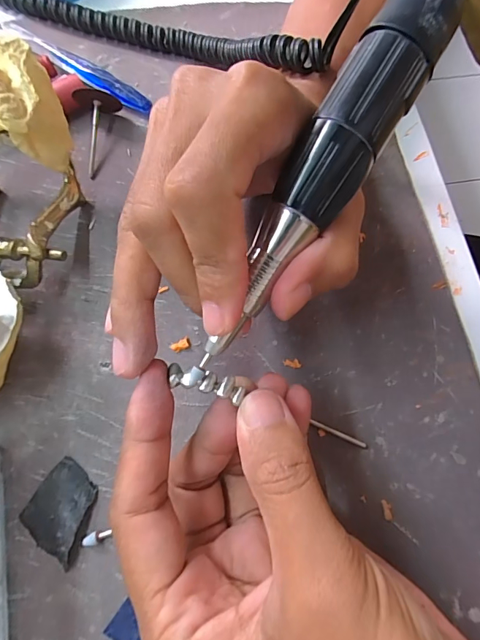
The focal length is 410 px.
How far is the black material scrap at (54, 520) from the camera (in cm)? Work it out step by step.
Opposite edges: (87, 473), (38, 546)
Physical size ≈ 3.5 cm
Apparent size = √((87 - 38)² + (546 - 473)²) = 88 px
Distance from the camera = focal length × physical size / apparent size = 410 × 3.5 / 88 = 16.3 cm
